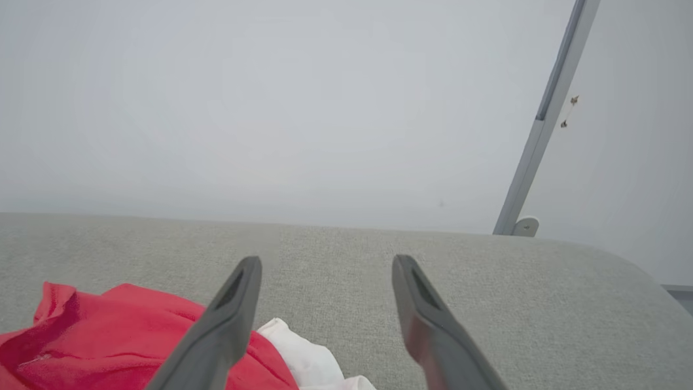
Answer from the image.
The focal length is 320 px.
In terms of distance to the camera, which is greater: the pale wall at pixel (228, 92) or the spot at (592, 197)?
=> spot at (592, 197)
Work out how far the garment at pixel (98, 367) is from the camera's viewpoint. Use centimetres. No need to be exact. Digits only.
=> 17
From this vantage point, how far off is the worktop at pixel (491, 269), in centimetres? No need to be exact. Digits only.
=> 37
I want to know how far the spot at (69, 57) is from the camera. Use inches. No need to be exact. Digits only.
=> 17
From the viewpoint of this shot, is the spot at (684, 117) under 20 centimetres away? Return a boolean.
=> False
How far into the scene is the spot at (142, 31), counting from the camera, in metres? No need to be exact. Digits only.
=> 0.43
